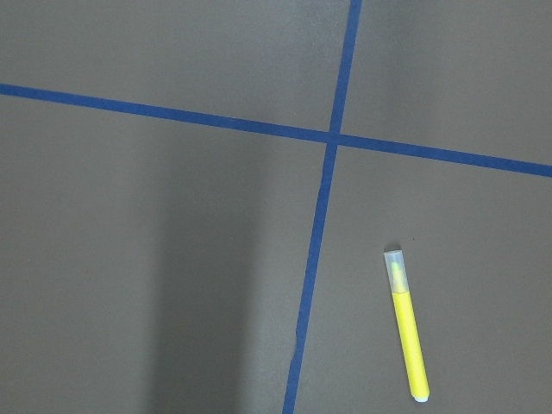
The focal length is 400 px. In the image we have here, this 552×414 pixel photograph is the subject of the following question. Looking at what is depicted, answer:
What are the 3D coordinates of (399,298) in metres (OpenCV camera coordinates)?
(0.109, 0.083, 0.352)

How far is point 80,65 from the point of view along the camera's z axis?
371 mm

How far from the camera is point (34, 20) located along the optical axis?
14.67 inches

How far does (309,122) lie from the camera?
0.362 metres

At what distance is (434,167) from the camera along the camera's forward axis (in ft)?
1.171

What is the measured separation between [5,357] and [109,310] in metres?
0.113

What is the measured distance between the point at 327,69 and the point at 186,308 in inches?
10.01

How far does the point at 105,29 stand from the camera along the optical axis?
1.212 feet

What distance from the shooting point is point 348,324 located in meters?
0.363

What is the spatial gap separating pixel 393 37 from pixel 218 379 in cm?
35.0

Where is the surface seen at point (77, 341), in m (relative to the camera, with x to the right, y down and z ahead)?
(-0.188, 0.129, 0.375)

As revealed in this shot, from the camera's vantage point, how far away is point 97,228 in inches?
14.66

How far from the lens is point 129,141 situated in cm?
37.0

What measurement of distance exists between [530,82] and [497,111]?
39 mm

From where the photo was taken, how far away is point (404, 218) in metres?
0.359

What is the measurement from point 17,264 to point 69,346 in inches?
3.62

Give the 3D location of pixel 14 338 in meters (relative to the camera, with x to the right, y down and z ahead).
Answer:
(-0.250, 0.127, 0.378)

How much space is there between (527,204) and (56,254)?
17.08 inches
